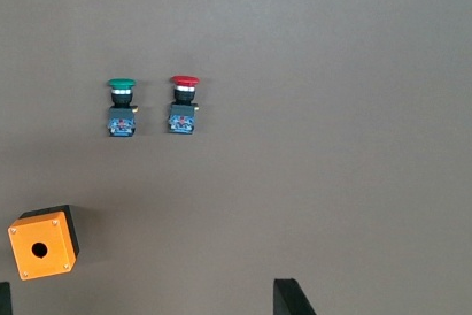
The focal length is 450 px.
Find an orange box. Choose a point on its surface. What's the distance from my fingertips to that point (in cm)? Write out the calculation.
Where the fingertips would meet: at (143, 287), depth: about 16.4 cm
Orange box: at (44, 238), depth: about 60.6 cm
Ahead = object depth - fingertip depth = 60.6 - 16.4 = 44.2 cm
Right of the fingertips: about -16.4 cm
Down from the fingertips: about 9.4 cm
Straight-line distance = sqrt(ahead^2 + right^2 + down^2) = sqrt(44.2^2 + (-16.4)^2 + 9.4^2) = 48.1 cm
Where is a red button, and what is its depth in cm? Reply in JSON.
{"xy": [182, 81], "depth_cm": 61.5}
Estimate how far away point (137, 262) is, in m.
0.68
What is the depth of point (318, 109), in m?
0.64
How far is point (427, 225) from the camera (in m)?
0.67
